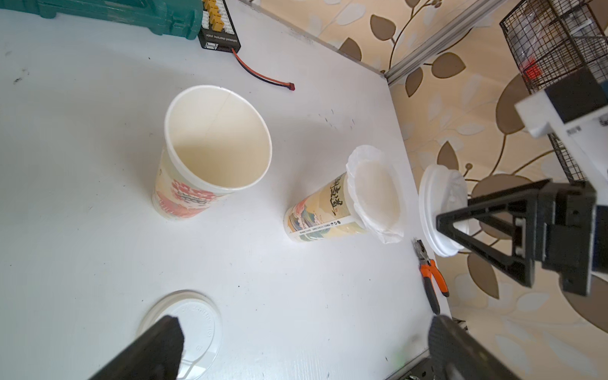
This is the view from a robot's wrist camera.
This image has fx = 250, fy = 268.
Give the depth of the green-beige cup near [317, 213] relative to the camera. (Unit: cm) Leave out the unit.
34.4
Give the depth of the spot at [384, 169] relative to the camera. (Unit: cm) Leave out the unit.
32.2
Give the depth of the spot at [432, 81] relative to the camera. (Unit: cm) Leave out the unit.
77.6
Give the depth of the spot at [154, 36] relative to the camera. (Unit: cm) Leave out the unit.
37.5
Give the depth of the spot at [298, 62] relative to the camera. (Unit: cm) Leave out the unit.
56.6
Give the depth of the spot at [554, 185] relative to the camera. (Unit: cm) Leave out the unit.
20.0
How far into the scene is the spot at [83, 17], counting from the camera? (Unit: cm) Leave out the unit.
32.4
What depth does the camera see the spot at [437, 303] at? (Unit: cm) Leave out the unit.
59.4
